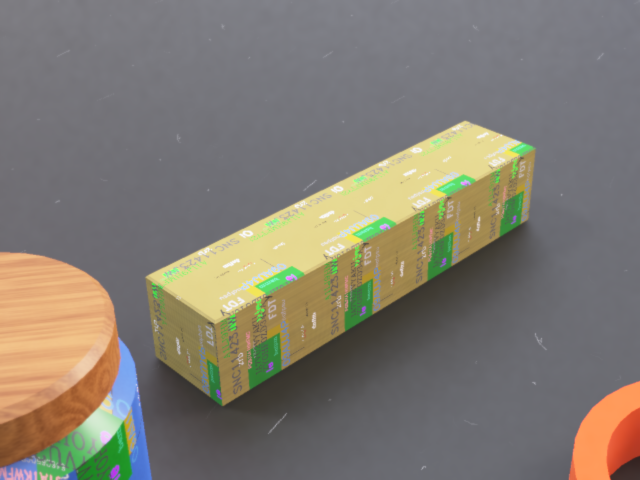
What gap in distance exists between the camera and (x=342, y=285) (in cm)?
39.1

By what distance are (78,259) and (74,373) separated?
0.249 m

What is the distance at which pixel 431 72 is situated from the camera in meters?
0.628

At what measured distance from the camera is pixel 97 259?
1.487 feet

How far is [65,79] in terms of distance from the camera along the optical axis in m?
0.629

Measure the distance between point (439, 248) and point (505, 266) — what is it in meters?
0.034

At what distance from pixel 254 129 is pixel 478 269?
7.03 inches

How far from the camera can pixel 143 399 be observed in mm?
372

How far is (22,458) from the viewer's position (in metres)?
0.208

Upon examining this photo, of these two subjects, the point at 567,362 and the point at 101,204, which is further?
the point at 101,204

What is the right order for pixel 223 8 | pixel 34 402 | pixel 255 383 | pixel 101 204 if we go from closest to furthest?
pixel 34 402
pixel 255 383
pixel 101 204
pixel 223 8

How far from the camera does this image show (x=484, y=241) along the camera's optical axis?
17.87 inches

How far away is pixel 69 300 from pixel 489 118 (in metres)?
0.380

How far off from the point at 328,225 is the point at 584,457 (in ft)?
0.458

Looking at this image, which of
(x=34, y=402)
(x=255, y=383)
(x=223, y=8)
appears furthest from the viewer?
(x=223, y=8)

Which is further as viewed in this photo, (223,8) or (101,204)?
(223,8)

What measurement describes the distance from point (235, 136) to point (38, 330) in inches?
13.47

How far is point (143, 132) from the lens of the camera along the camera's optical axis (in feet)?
1.847

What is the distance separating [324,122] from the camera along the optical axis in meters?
0.570

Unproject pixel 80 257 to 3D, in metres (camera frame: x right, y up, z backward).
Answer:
(-0.108, -0.008, -0.455)

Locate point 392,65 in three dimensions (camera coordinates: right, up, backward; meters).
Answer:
(0.046, 0.111, -0.639)

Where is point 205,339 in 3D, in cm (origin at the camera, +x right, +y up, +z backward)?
(-4.1, -3.5, -35.6)

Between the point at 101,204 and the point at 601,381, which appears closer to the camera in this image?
the point at 601,381
